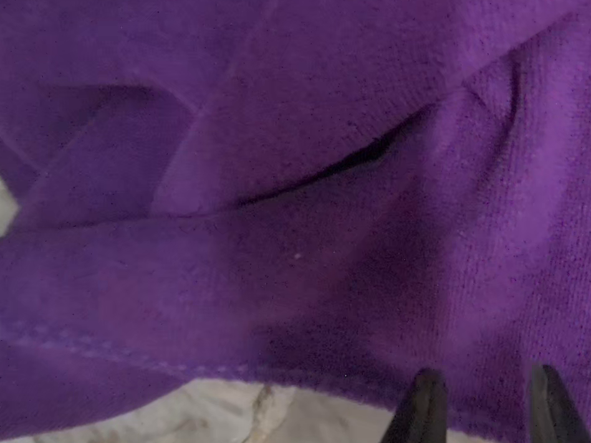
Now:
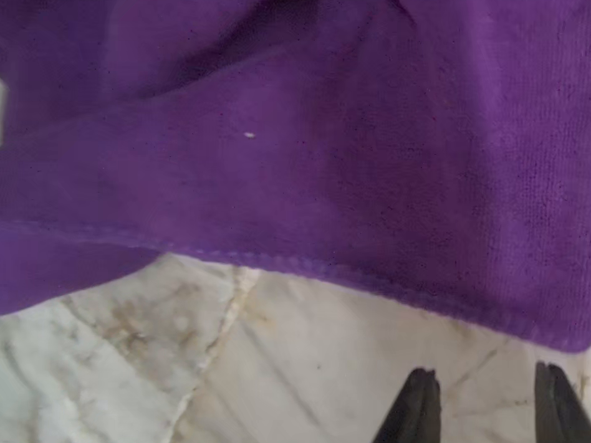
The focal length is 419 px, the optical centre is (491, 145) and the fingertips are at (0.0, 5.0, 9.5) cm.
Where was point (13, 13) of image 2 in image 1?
[47, 130]
